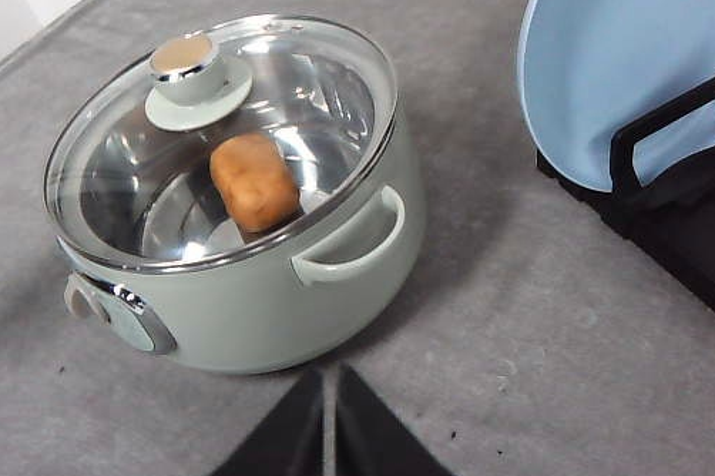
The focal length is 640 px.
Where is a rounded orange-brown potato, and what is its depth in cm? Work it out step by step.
Position in the image: (252, 178)
Edge pixels: (222, 197), (286, 165)
Size in the image = √((286 − 222)² + (197 − 165)²) = 72 px
Actual size ≈ 4.9 cm
Depth = focal length × actual size / size in the image = 640 × 4.9 / 72 = 43.6 cm
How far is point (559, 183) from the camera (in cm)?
49.6
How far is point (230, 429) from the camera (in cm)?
42.7
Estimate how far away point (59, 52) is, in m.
0.84
